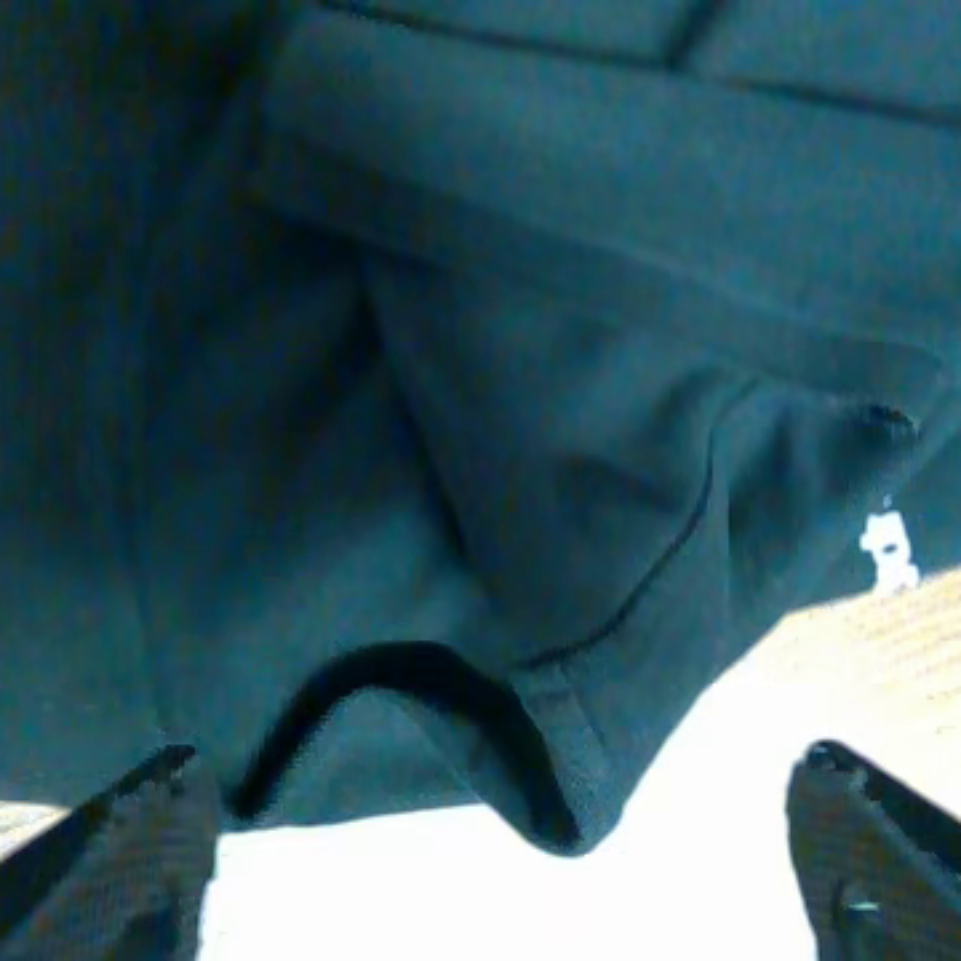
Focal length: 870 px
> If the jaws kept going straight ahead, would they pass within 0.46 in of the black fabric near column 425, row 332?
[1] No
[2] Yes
[1]
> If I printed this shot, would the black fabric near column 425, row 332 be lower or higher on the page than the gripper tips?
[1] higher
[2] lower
[1]
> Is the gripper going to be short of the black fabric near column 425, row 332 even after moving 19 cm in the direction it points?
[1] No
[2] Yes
[1]
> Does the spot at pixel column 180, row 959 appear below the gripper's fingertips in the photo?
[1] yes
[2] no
[1]
